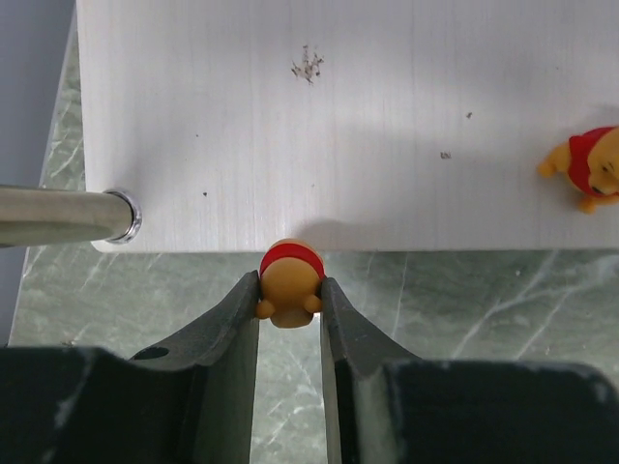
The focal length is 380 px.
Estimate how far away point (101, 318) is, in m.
0.293
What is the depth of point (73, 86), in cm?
28.5
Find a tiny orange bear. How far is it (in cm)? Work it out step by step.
Location: (291, 266)
Opposite edges: (287, 328), (295, 239)
Span in the image = sqrt((295 - 287)^2 + (328 - 239)^2) = 89 px
Physical span: about 3.4 cm
Distance = focal length * physical span / span in the image = 380 * 3.4 / 89 = 14.5 cm
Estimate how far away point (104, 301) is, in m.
0.291
